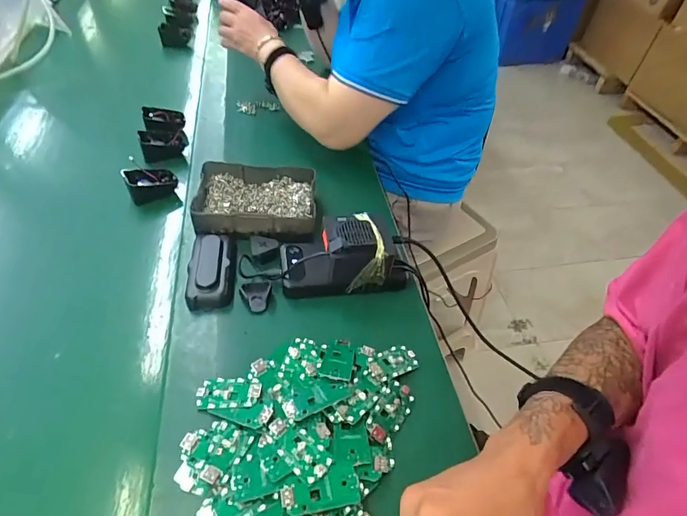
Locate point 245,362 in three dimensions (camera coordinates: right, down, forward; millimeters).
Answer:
(-105, 111, 447)

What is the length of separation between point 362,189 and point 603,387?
558 millimetres

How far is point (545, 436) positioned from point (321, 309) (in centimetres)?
27.7

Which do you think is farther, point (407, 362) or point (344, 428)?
point (407, 362)

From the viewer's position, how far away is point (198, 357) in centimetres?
44.5

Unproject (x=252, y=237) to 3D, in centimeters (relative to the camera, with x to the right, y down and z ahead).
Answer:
(-11.8, -2.6, 54.7)

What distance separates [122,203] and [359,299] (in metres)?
0.403

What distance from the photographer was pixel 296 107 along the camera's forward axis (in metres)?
0.669

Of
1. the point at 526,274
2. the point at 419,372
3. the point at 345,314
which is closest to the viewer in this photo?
the point at 419,372

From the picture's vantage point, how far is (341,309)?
0.510 metres

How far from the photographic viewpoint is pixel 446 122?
72.1cm

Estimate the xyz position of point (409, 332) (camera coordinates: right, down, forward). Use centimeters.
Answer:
(7.7, 8.8, 49.4)

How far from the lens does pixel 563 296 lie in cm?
157.0

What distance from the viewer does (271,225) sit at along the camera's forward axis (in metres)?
0.549

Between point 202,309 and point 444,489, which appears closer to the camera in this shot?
point 444,489

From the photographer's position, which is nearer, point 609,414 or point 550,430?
point 550,430

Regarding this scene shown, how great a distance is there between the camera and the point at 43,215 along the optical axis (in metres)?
0.601

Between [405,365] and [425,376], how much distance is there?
25 millimetres

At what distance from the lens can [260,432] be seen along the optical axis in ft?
1.249

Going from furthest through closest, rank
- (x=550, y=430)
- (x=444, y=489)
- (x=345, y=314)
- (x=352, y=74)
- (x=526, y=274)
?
(x=526, y=274)
(x=352, y=74)
(x=345, y=314)
(x=550, y=430)
(x=444, y=489)

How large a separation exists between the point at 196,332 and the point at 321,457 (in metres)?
0.199

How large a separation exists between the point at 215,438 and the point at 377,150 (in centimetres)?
54.3

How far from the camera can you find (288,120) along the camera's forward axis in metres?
0.716
